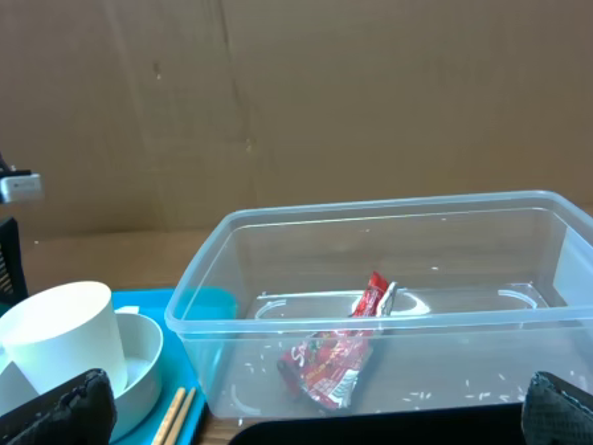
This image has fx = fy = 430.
### To guard the cup at column 64, row 347 against a sideways collision with the wrapper at column 334, row 358, on which side of the cup at column 64, row 347 should a bumper go, right or left?
right

### Which way in the image should the wrapper at column 334, row 358 be dragged so it ends up nearer the cup at column 64, row 347, right or left?
left

